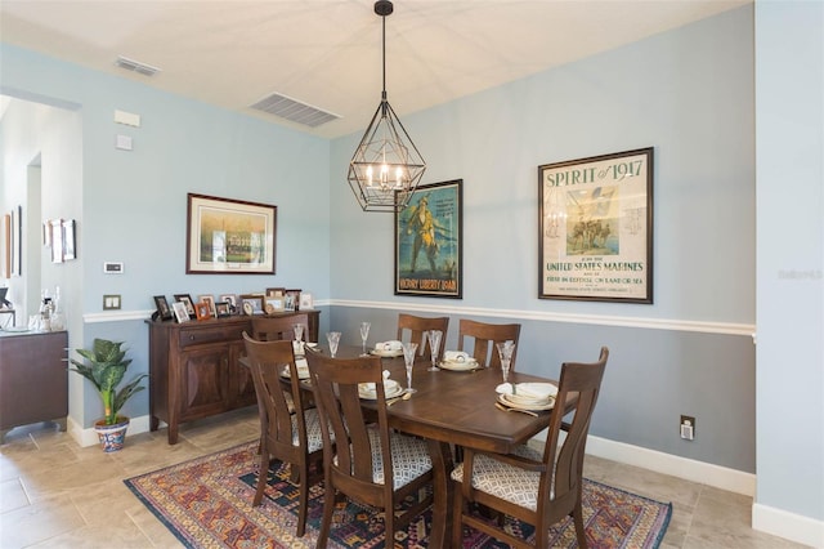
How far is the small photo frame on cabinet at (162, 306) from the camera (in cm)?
353.2
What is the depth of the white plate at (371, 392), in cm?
198.2
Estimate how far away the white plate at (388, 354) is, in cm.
286.7
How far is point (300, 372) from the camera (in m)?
2.346
